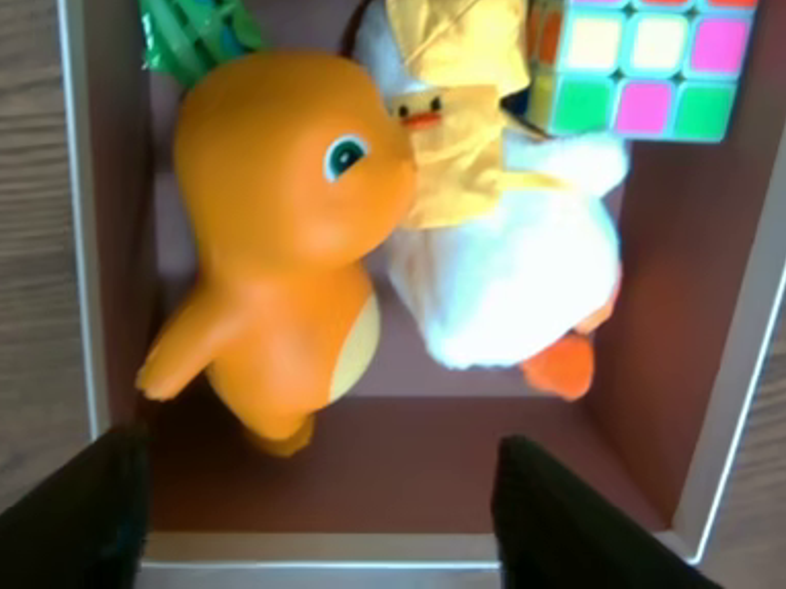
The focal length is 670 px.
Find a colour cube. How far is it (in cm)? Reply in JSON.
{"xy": [643, 3], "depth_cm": 18.8}
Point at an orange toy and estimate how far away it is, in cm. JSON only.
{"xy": [292, 144], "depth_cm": 15.8}
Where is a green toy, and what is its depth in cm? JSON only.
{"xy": [202, 27], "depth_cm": 19.1}
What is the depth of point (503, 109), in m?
0.208
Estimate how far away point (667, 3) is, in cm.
18.8
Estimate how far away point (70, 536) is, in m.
0.068
